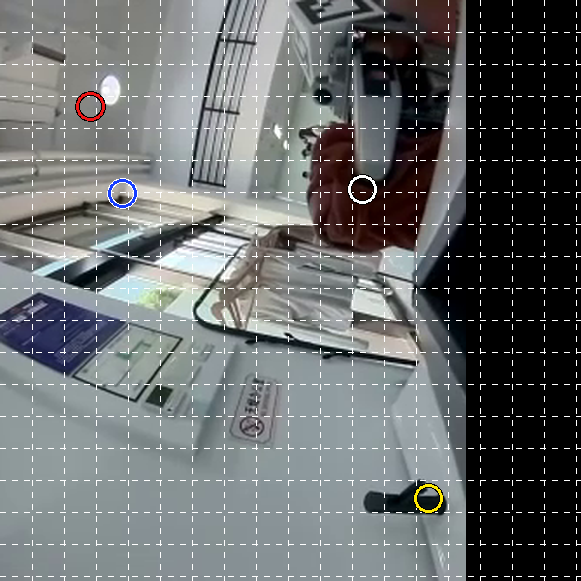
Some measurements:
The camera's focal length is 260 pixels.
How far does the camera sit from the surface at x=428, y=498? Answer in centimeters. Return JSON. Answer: {"estimate_cm": 35}
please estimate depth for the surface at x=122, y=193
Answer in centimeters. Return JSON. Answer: {"estimate_cm": 475}
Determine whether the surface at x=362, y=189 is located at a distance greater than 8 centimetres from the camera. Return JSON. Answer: {"estimate": true}
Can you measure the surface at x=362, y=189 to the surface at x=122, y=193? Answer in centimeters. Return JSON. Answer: {"estimate_cm": 539}
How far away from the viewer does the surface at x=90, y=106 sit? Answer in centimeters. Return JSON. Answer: {"estimate_cm": 394}
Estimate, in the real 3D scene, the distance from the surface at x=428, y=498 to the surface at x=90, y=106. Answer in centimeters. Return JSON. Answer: {"estimate_cm": 588}
